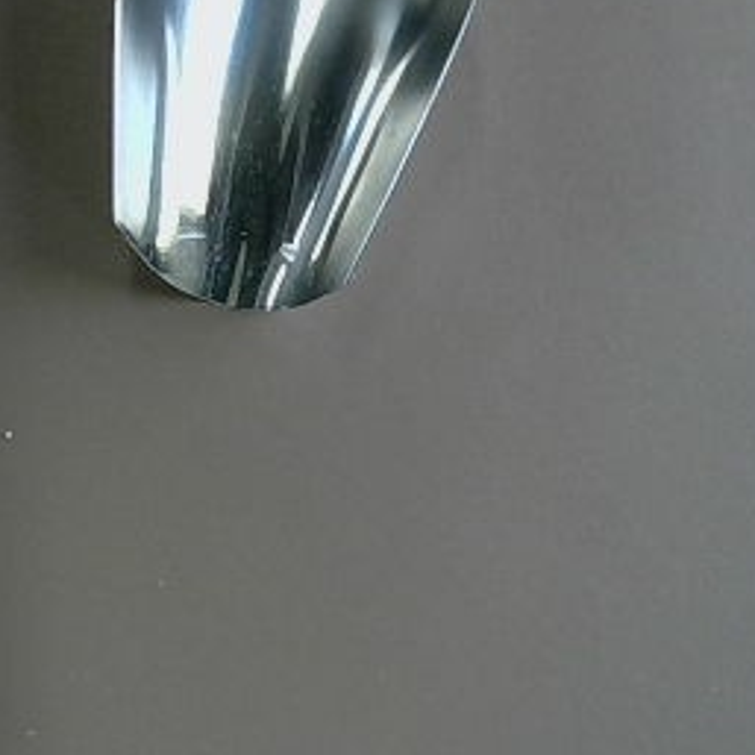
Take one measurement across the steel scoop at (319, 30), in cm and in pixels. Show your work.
Physical size ≈ 9.0 cm
Edges: (119, 8), (452, 45)
Size in the image = sqrt((452 - 119)^2 + (45 - 8)^2) = 335 px
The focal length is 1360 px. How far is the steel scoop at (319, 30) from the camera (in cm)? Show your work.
Distance = focal length * physical size / size in the image = 1360 * 9.0 / 335 = 36.5 cm
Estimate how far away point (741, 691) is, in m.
0.399
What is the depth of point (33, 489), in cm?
39.3
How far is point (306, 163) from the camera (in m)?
0.380
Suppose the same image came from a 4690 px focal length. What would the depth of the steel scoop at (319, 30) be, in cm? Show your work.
Distance = focal length * physical size / size in the image = 4690 * 9.0 / 335 = 126.0 cm
